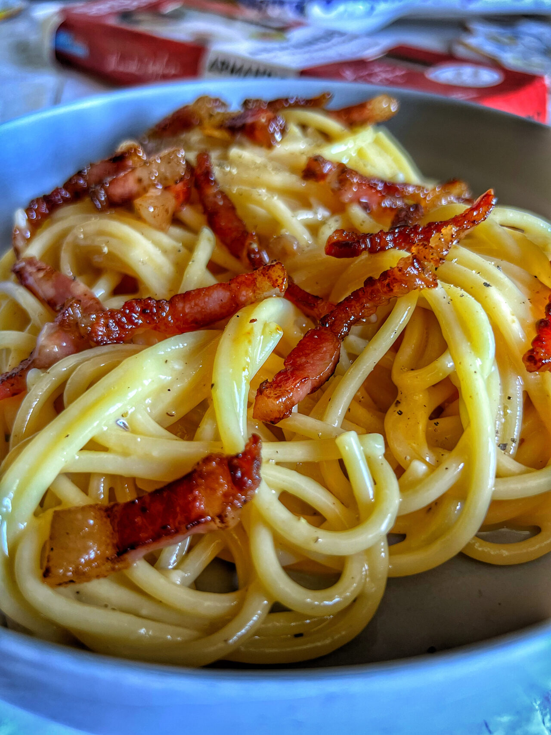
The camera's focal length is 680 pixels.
[request] The charred bacon edge at pixel x=150, y=517 length, in centimeters? Answer in JSON.
[reply] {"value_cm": 3.0}
[request] What depth would a depth sensor at the camera report for the charred bacon edge at pixel x=150, y=517, in centimeters? Answer in JSON.
[reply] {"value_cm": 8.9}
[request] How far is the crispy bacon strip at pixel x=361, y=307 away from the charred bacon edge at pixel x=150, y=517, in centimeters? Answer in JSON.
[reply] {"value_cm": 4.3}
